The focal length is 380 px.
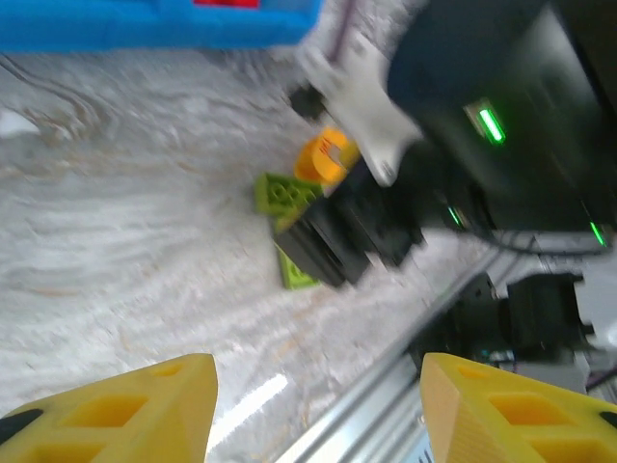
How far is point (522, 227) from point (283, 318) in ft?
0.692

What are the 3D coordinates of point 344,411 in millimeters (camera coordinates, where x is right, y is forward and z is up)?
(28, 334, -159)

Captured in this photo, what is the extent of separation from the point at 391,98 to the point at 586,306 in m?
0.317

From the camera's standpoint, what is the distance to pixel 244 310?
11.98 inches

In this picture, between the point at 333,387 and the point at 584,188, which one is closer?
the point at 584,188

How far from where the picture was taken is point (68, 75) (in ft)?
0.891

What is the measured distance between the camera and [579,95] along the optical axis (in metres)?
0.105

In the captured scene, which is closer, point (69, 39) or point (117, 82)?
point (69, 39)

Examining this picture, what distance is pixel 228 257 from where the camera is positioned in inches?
12.12

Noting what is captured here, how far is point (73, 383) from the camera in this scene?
0.225m

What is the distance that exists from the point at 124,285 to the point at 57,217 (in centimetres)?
6.1

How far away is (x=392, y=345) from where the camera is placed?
392 millimetres

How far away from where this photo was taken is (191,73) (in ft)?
1.099

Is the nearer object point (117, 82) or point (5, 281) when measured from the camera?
point (5, 281)

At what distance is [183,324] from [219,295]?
0.114 feet

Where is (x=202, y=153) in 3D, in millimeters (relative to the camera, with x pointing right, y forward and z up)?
(-94, 320, 66)

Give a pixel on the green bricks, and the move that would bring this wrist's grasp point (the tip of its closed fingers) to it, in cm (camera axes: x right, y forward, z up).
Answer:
(287, 193), offset (-2.4, 24.4, 6.9)

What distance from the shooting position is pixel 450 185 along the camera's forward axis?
0.182 meters
